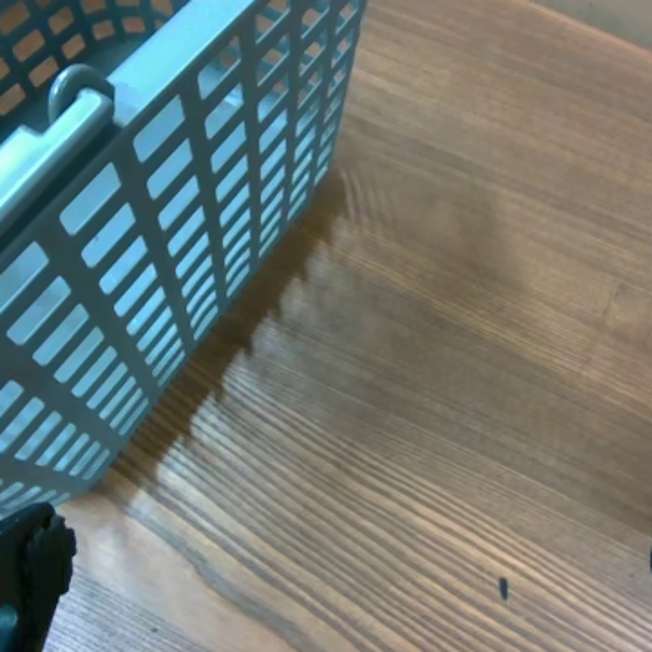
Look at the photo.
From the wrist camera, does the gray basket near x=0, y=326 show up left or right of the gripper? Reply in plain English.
Compared with the jaws, the gray basket near x=0, y=326 is off to the left.

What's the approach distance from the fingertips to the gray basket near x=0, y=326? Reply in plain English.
The approach depth from the fingertips to the gray basket near x=0, y=326 is about 95 millimeters.

